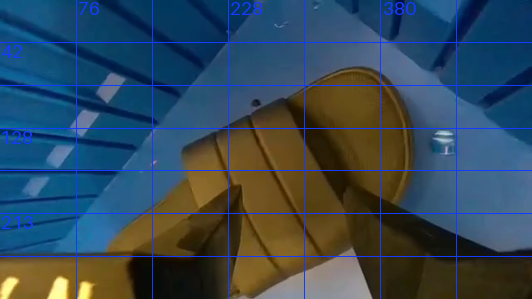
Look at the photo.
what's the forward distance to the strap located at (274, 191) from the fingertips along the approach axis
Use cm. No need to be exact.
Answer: 3 centimeters
